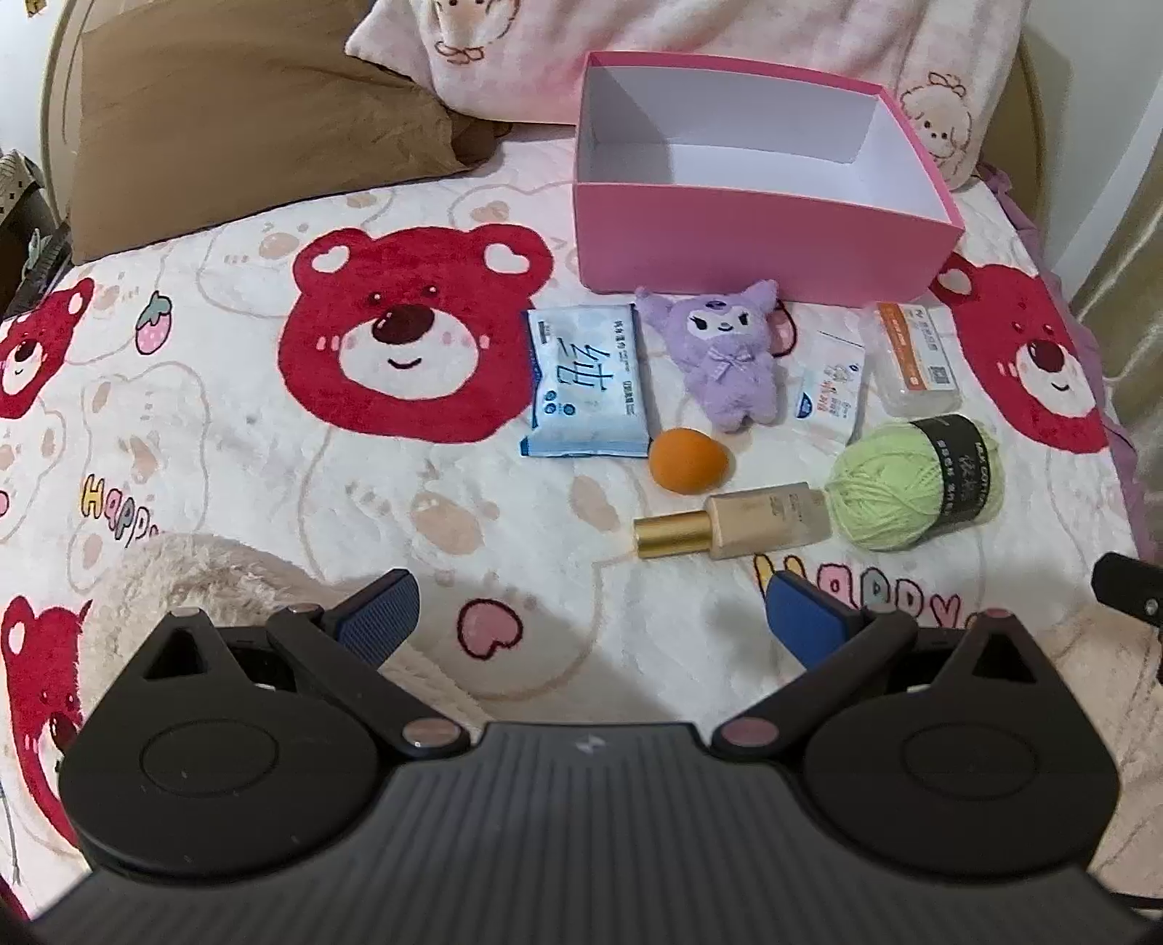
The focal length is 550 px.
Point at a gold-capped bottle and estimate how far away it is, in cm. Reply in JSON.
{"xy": [735, 520], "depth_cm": 31.1}
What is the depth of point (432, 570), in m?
0.328
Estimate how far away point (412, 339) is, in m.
0.404
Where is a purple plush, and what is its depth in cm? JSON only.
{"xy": [717, 350], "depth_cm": 35.4}
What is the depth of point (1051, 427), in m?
0.344
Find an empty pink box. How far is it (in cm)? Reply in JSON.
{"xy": [735, 244], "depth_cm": 35.1}
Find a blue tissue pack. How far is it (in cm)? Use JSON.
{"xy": [587, 382], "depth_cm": 36.6}
